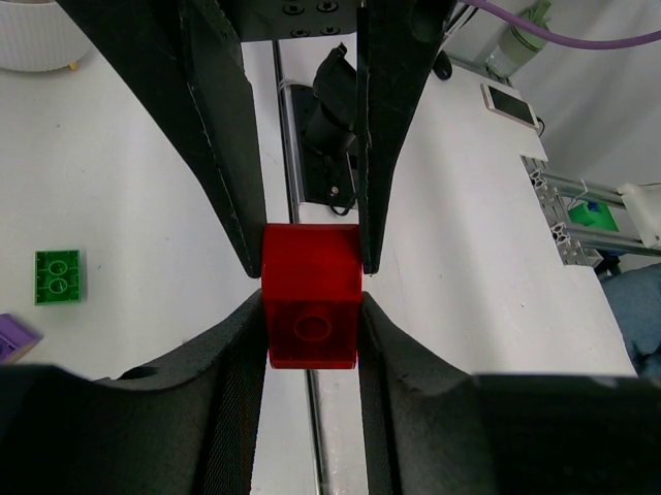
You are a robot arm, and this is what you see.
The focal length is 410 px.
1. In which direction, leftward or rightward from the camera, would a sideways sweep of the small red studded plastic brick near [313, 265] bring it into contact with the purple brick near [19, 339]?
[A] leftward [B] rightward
A
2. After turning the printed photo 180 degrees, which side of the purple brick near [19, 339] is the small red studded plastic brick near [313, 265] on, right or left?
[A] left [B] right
A
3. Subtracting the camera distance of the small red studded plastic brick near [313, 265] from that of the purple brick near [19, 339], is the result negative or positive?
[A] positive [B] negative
A
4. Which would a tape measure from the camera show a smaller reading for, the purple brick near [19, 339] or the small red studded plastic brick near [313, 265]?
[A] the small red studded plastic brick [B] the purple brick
A
